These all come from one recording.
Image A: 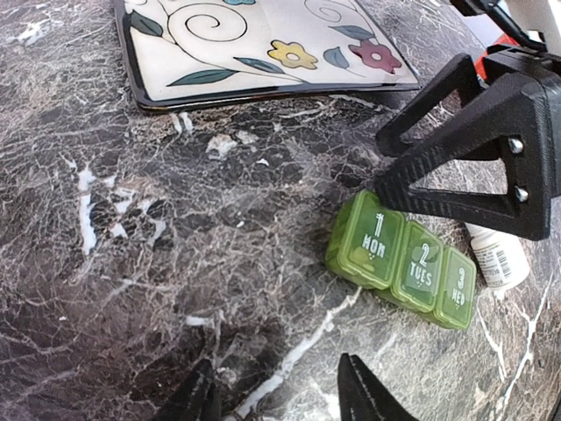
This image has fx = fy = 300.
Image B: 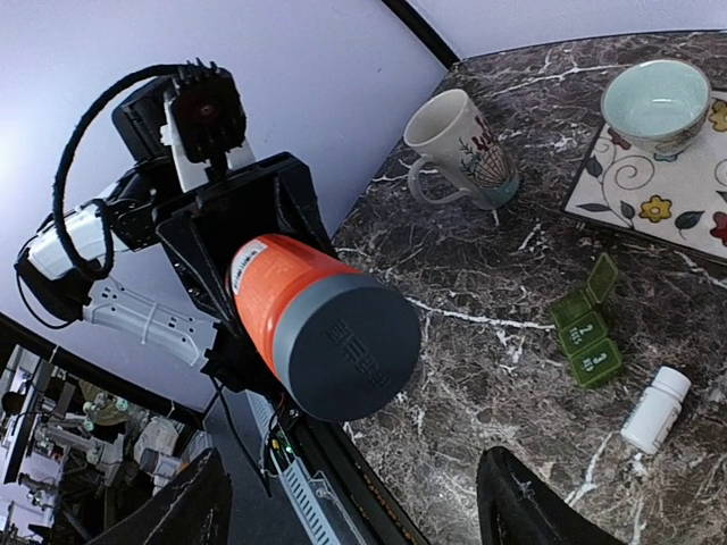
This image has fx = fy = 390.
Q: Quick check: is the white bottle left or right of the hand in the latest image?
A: right
